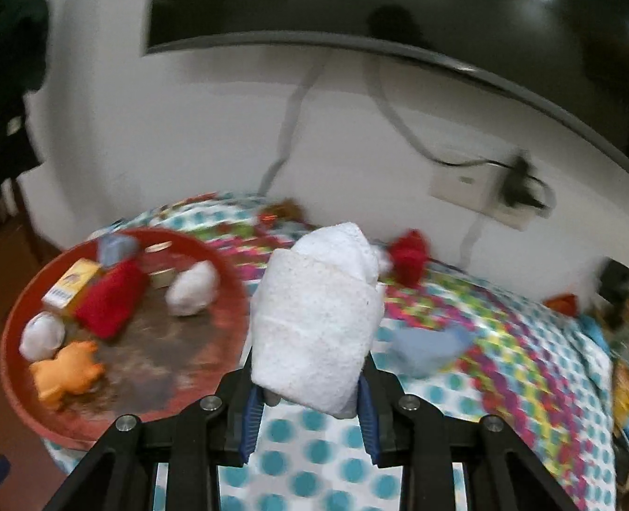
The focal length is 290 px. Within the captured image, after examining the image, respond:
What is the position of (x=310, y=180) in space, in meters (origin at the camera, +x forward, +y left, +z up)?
(0.489, 0.007, 0.130)

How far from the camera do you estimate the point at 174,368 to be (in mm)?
252

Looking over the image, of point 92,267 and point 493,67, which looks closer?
point 493,67

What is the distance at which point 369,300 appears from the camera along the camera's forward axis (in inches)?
3.87

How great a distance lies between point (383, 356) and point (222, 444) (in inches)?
10.71

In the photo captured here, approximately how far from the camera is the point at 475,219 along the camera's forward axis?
41.7 cm

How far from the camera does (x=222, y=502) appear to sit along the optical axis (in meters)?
0.16

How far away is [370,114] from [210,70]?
0.30 m

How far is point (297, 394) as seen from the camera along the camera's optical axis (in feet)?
0.28

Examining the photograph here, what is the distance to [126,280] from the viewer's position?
0.29 m

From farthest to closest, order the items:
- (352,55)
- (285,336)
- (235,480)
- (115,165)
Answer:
1. (115,165)
2. (352,55)
3. (235,480)
4. (285,336)

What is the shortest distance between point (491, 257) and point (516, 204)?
133 mm

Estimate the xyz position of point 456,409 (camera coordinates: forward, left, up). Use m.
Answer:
(0.255, -0.157, -0.164)

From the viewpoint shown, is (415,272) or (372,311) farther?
(415,272)

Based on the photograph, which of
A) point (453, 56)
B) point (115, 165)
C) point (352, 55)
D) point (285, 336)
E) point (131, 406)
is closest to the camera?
point (285, 336)

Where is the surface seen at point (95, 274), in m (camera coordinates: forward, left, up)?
(0.300, 0.288, -0.020)

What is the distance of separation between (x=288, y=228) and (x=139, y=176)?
0.45 metres

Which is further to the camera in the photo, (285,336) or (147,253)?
(147,253)

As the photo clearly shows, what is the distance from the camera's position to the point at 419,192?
43.2cm

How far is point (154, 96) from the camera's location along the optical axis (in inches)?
19.18

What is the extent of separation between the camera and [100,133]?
23.28 inches

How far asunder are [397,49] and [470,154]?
7.72 inches

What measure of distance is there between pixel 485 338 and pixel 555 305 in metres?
0.24
